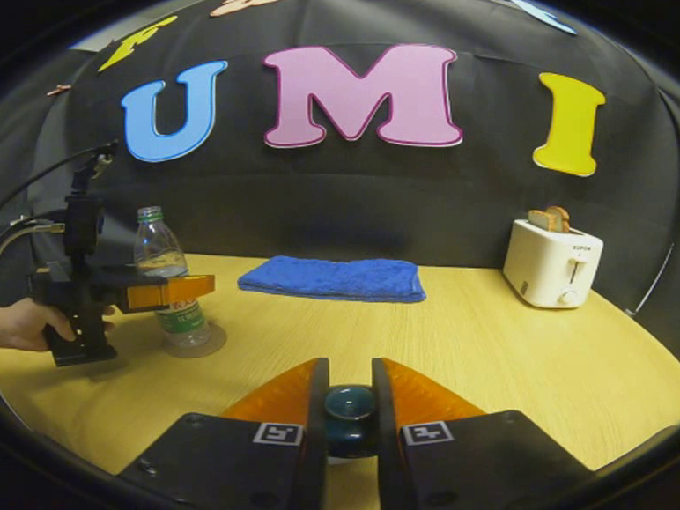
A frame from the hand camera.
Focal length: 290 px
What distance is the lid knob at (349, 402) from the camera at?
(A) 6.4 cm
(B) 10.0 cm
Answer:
(B)
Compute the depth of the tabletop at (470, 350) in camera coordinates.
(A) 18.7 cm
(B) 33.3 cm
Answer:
(B)
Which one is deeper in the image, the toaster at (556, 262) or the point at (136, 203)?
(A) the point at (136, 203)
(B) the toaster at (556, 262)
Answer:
(A)
